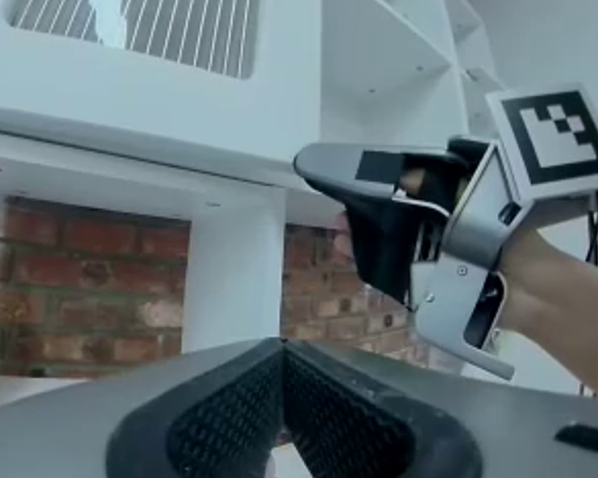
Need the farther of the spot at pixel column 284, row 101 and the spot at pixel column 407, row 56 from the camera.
The spot at pixel column 407, row 56
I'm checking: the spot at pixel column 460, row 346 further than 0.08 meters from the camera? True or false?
True
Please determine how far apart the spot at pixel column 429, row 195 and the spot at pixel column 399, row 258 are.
Approximately 0.052 meters
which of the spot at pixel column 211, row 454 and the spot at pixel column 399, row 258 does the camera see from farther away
The spot at pixel column 399, row 258
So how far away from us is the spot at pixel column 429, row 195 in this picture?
Approximately 0.174 meters
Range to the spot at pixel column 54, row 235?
Approximately 0.377 meters
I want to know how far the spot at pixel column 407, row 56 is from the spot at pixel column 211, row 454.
Approximately 0.631 meters
